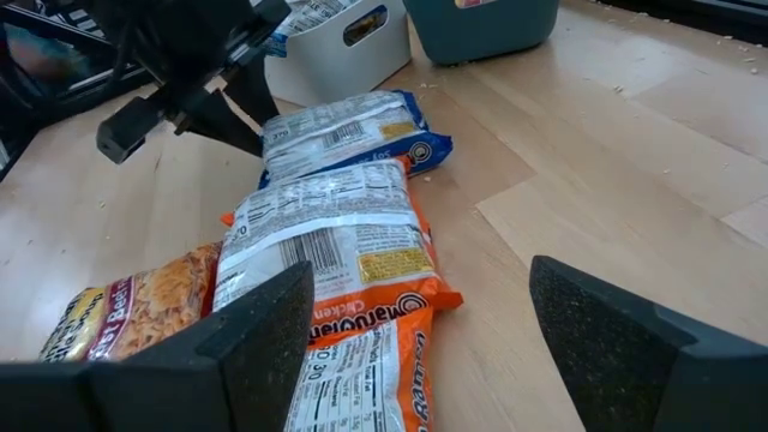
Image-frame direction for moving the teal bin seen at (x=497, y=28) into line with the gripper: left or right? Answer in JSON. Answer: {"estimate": "left"}
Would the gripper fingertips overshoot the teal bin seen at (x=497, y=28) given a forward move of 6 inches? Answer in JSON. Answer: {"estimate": false}
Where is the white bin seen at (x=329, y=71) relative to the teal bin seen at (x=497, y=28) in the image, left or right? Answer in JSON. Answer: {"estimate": "left"}
